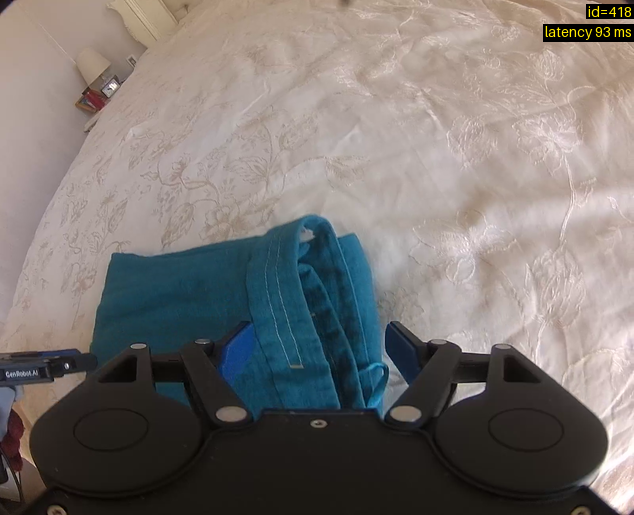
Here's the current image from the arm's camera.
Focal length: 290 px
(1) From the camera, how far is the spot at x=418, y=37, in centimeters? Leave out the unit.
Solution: 35
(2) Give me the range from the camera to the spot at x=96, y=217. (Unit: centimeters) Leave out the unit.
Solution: 44
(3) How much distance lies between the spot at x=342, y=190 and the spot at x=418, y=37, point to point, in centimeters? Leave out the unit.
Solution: 32
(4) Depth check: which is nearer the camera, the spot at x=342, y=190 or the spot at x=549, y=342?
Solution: spot at x=549, y=342
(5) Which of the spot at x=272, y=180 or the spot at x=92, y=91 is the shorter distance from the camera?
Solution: spot at x=272, y=180
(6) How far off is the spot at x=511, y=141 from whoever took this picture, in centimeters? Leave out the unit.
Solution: 23
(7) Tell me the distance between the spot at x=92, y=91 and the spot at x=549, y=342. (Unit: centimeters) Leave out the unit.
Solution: 211
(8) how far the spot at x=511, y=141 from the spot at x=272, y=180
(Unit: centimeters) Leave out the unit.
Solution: 25
